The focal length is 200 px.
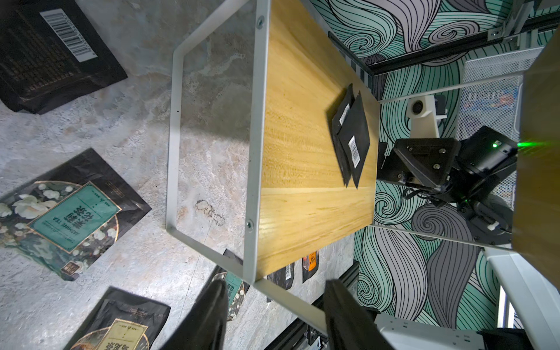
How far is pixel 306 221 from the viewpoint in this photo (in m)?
0.175

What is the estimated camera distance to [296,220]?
6.45 inches

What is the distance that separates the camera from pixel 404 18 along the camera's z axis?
546 millimetres

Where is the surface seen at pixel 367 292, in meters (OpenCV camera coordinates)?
(0.376, 0.441, 0.812)

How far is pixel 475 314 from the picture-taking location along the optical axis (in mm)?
612

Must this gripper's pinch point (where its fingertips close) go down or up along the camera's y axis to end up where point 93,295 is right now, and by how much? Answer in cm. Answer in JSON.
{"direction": "down", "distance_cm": 5.7}

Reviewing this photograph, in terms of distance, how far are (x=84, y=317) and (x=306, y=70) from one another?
0.975 ft

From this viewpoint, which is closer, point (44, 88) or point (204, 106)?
point (44, 88)

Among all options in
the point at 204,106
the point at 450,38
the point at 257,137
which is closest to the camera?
the point at 257,137

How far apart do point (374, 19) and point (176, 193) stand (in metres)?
0.673

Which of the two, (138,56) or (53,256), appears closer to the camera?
(53,256)

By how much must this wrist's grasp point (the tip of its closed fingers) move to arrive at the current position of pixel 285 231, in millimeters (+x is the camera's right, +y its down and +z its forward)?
(7, -12, 58)

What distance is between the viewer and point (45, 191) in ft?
0.538

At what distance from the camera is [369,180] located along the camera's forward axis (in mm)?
318

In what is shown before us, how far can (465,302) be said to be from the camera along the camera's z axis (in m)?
0.625

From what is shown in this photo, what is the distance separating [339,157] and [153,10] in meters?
0.258

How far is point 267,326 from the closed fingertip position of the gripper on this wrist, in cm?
37.2

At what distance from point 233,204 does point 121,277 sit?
6.10 inches

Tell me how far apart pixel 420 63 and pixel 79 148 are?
3.037 ft

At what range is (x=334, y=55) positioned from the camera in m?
0.203

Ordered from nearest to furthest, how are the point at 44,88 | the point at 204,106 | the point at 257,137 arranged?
the point at 257,137, the point at 44,88, the point at 204,106

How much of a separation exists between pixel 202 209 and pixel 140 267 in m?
0.091

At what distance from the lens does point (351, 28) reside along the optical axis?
0.588 meters

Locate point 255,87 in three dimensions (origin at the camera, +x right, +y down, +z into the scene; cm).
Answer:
(-1.4, -5.7, 13.2)

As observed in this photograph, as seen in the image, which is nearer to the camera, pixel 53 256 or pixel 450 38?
pixel 53 256

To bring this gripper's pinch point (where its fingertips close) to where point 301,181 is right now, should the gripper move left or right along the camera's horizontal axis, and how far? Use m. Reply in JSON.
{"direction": "right", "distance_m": 0.021}

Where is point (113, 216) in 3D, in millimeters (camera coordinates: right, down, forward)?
(-166, 36, 200)
